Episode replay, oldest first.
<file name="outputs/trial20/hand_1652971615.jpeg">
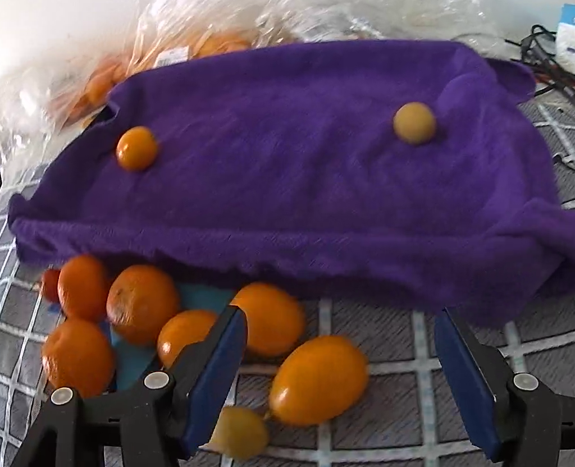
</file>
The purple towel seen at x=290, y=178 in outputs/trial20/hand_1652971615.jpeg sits 20.7 cm from the camera.
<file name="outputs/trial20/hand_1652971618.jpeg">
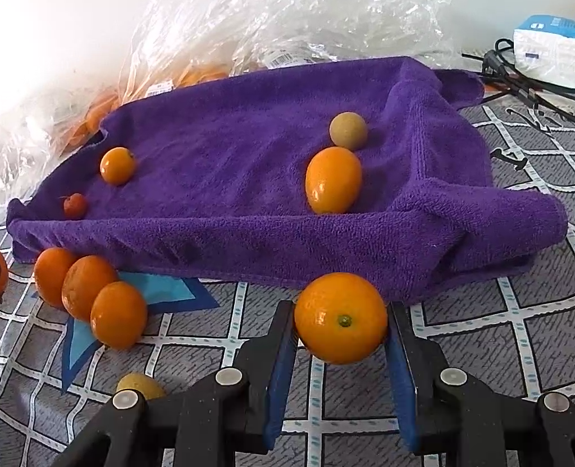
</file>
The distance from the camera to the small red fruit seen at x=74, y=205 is 26.1 cm.
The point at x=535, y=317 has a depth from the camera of 11.4 cm.
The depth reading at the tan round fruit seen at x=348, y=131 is 21.9 cm.
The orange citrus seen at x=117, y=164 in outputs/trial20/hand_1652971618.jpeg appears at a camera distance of 27.3 cm.
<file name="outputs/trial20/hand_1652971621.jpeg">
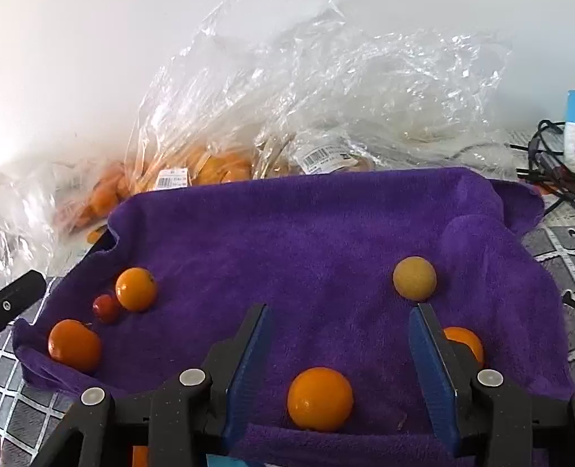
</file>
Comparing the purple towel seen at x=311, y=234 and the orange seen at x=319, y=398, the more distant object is the purple towel.
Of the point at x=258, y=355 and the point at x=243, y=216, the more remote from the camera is the point at x=243, y=216.
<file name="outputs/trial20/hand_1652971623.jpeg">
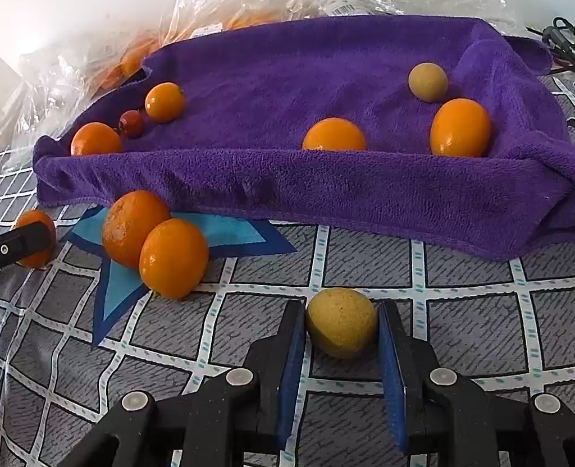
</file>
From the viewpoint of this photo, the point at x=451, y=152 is 14.5 cm away.
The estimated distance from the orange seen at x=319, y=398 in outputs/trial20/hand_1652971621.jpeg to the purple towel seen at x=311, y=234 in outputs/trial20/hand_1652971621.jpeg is 15.0 cm.
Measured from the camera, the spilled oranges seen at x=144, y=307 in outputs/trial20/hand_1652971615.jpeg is 15.3 cm away.
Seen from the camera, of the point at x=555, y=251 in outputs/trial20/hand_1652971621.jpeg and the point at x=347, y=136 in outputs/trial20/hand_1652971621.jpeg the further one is the point at x=347, y=136 in outputs/trial20/hand_1652971621.jpeg.
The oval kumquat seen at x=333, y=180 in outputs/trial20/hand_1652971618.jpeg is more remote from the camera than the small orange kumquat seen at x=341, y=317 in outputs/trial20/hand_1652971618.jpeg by 7.8 cm.
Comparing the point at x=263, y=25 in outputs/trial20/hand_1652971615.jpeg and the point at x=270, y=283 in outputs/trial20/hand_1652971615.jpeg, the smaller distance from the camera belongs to the point at x=270, y=283 in outputs/trial20/hand_1652971615.jpeg.
